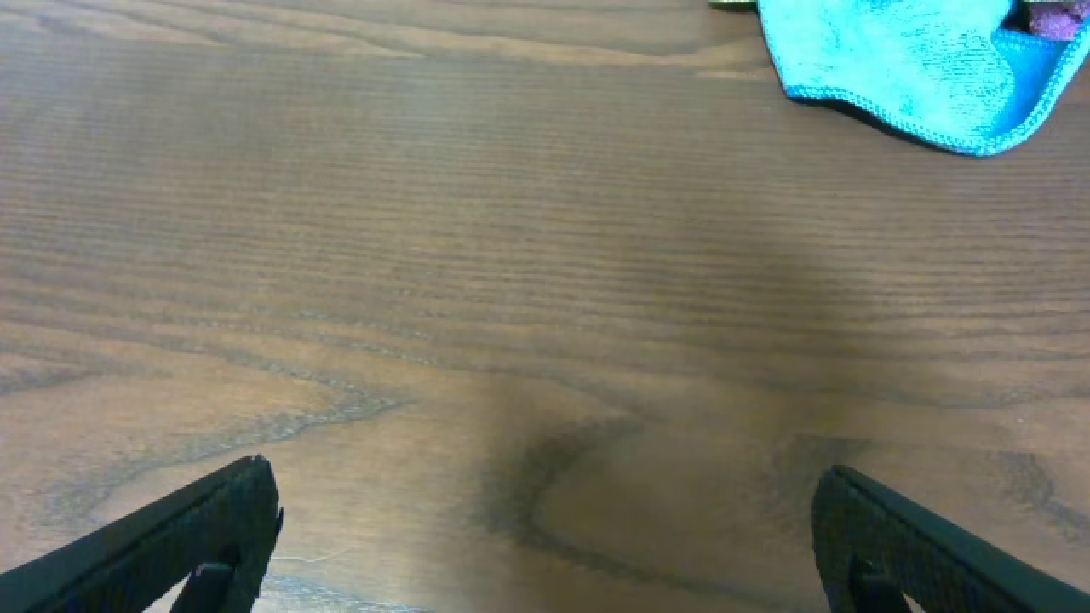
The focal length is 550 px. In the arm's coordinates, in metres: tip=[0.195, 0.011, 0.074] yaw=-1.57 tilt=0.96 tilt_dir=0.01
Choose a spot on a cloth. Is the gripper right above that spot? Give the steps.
Cloth: at (959, 79)
Where the gripper would land: (541, 560)
Offset right in the image ≈ 0.191 m
Offset up in the image ≈ 0.202 m
Image right, in the arm's axes = (cos(yaw), sin(yaw)) = (cos(-1.57), sin(-1.57)) = (0.001, -1.000)
Image up, in the arm's axes = (-sin(yaw), cos(yaw)) = (1.000, 0.001)
Move = offset right × image right + offset up × image up = 0.191 × (0.001, -1.000) + 0.202 × (1.000, 0.001) = (0.202, -0.191) m
Goal = tip + move = (0.195, 0.011) + (0.202, -0.191) = (0.397, -0.180) m
Distance to move = √(0.202² + (-0.191)²) = 0.278 m
Lined up (within 0.02 m)? 0.278 ≥ 0.02, so no
